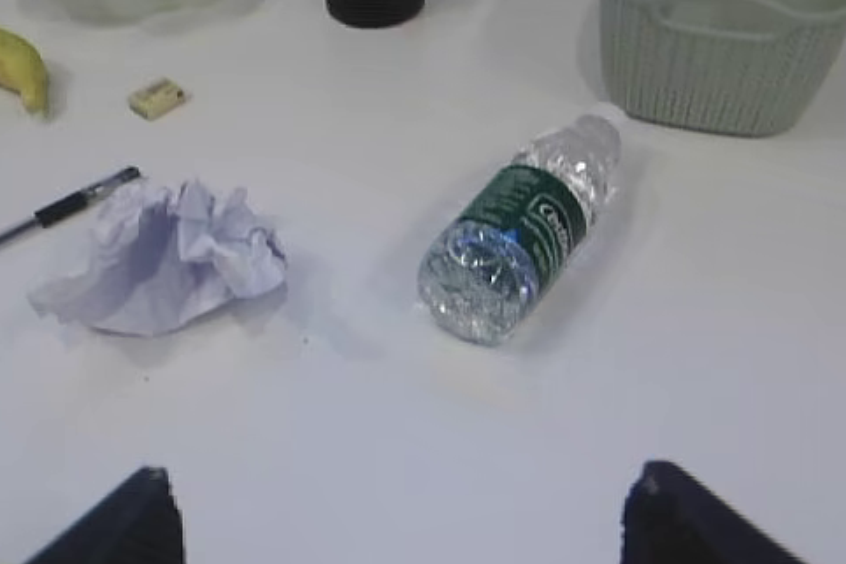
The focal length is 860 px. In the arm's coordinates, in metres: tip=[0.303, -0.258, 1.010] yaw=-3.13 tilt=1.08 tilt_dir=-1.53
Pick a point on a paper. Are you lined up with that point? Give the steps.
Paper: pixel (223, 252)
Where the gripper would land if lowered vertically: below the picture
Offset right in the picture ≈ -0.085 m
Offset up in the picture ≈ 0.210 m
Picture right, in the arm's axes = (cos(yaw), sin(yaw)) = (cos(-3.13), sin(-3.13)) = (-1.000, -0.012)
Picture up, in the arm's axes = (-sin(yaw), cos(yaw)) = (0.012, -1.000)
Move = offset right × picture right + offset up × picture up = -0.085 × (-1.000, -0.012) + 0.210 × (0.012, -1.000) = (0.088, -0.209) m
Target = tip + move = (0.303, -0.258) + (0.088, -0.209) = (0.391, -0.467) m
Length of the move = √(0.088² + (-0.209)²) = 0.227 m
Lined up (within 0.02 m)? 0.227 ≥ 0.02, so no
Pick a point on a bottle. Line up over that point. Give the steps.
Bottle: pixel (490, 269)
Where the gripper would land if lowered vertically: below the picture
Offset right in the picture ≈ 0.041 m
Offset up in the picture ≈ 0.216 m
Picture right, in the arm's axes = (cos(yaw), sin(yaw)) = (cos(-3.13), sin(-3.13)) = (-1.000, -0.012)
Picture up, in the arm's axes = (-sin(yaw), cos(yaw)) = (0.012, -1.000)
Move = offset right × picture right + offset up × picture up = 0.041 × (-1.000, -0.012) + 0.216 × (0.012, -1.000) = (-0.038, -0.216) m
Target = tip + move = (0.303, -0.258) + (-0.038, -0.216) = (0.265, -0.474) m
Length of the move = √((-0.038)² + (-0.216)²) = 0.219 m
Lined up already (within 0.02 m)? 0.219 ≥ 0.02, so no
